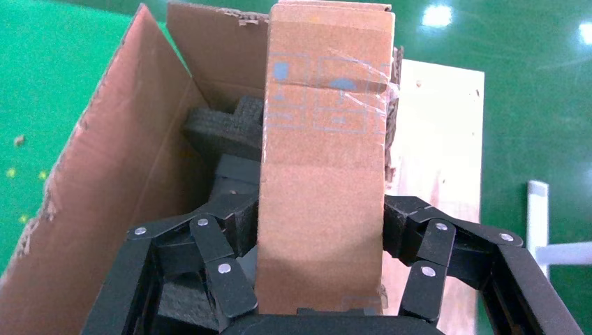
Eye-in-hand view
Please report the distance between the lens and the surface at (375, 146).
[a] 15.9 inches
[b] 9.5 inches
[c] 3.4 inches
[d] 5.7 inches
Answer:
d
What's the 3D distance the surface at (373, 99) to the surface at (375, 146)?
[a] 0.5 inches
[b] 0.9 inches
Answer:
b
From where this photo was taken, how far away is the surface at (373, 99)?
[a] 5.7 inches
[b] 3.3 inches
Answer:
a
